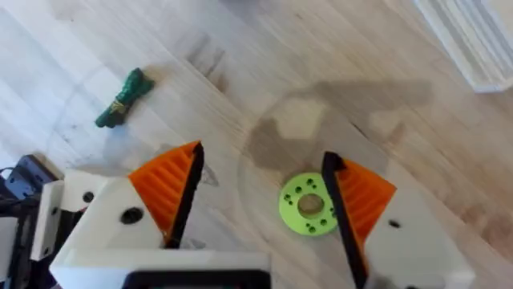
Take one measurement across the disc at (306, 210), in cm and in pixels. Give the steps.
Real span: about 8.7 cm
Edges: (294, 177), (316, 235)
Span in the image = sqrt((316 - 294)^2 + (235 - 177)^2) = 62 px
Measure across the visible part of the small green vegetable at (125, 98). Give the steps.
Real span: about 9.9 cm
Edges: (103, 127), (145, 74)
Span in the image = sqrt((145 - 103)^2 + (127 - 74)^2) = 68 px
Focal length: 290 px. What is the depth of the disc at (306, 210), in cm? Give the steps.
Distance from the camera = focal length * real span / span in the image = 290 * 8.7 / 62 = 40.7 cm
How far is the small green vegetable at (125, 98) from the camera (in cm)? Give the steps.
Distance from the camera = focal length * real span / span in the image = 290 * 9.9 / 68 = 42.2 cm
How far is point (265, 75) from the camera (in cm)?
40.9
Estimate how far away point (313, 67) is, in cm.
39.8
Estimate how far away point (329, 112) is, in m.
0.402
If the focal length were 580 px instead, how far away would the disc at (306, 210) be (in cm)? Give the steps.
Distance from the camera = focal length * real span / span in the image = 580 * 8.7 / 62 = 81.4 cm
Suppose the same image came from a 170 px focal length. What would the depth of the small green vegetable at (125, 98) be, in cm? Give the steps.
Distance from the camera = focal length * real span / span in the image = 170 * 9.9 / 68 = 24.8 cm
